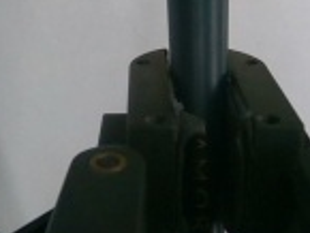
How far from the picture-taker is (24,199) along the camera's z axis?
0.495 ft

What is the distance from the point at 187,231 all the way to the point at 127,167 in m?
0.025

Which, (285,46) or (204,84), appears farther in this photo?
(285,46)

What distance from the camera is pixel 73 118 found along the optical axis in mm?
169

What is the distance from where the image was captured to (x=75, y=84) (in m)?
0.172

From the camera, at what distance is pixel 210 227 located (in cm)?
8.5

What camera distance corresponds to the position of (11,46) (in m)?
0.158

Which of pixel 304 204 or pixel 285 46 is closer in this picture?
pixel 304 204

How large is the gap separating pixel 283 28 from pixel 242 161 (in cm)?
22.2

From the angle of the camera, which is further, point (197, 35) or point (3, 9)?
point (3, 9)

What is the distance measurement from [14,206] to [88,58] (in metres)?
0.061

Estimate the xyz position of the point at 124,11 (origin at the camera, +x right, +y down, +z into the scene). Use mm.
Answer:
(-13, -45, 195)

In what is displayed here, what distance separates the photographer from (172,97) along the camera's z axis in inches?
3.18

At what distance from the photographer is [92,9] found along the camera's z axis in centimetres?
18.4

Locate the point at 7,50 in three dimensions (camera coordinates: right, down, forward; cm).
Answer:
(-5.0, -2.3, 15.6)

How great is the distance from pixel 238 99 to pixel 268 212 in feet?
0.063

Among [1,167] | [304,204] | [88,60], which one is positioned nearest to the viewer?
[304,204]

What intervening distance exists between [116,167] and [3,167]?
0.091 metres

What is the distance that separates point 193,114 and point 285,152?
0.018 metres

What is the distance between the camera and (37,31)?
0.543ft

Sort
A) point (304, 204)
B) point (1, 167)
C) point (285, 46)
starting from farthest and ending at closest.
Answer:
point (285, 46) → point (1, 167) → point (304, 204)

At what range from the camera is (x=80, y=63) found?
175mm

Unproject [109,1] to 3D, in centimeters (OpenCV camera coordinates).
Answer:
(-1.9, -4.8, 19.1)
